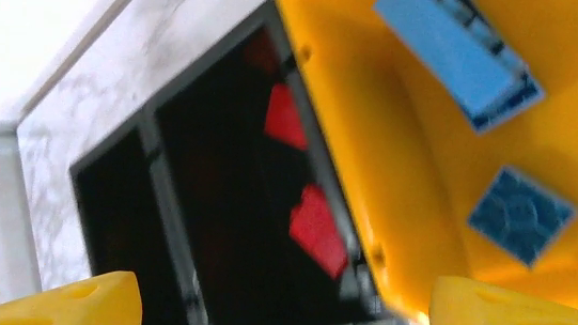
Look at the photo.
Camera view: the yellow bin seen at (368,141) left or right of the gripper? That's right.
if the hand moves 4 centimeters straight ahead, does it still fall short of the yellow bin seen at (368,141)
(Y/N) Y
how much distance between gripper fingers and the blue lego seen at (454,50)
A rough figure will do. Approximately 12 centimeters.
